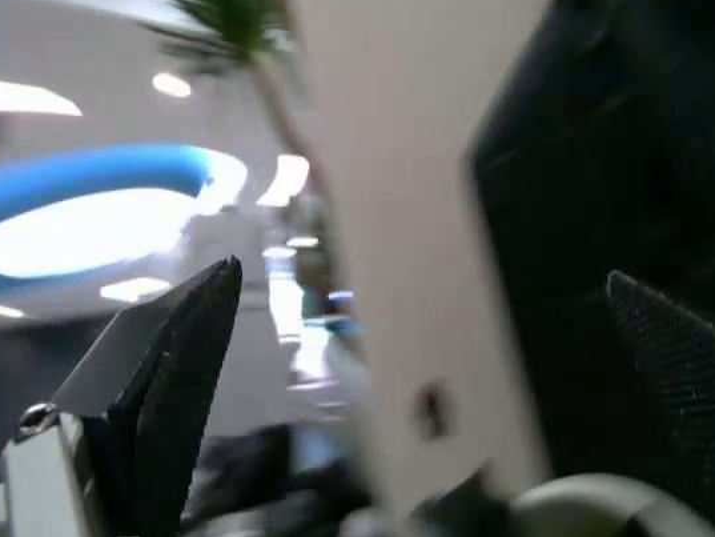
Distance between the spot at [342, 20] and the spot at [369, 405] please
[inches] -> roughly 20.1in
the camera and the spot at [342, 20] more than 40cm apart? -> yep
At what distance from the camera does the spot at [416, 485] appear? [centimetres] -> roughly 66.7cm
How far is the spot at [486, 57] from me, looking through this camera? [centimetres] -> roughly 53.1cm
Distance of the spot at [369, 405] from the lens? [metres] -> roughly 0.756m
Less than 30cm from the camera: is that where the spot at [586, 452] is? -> nope
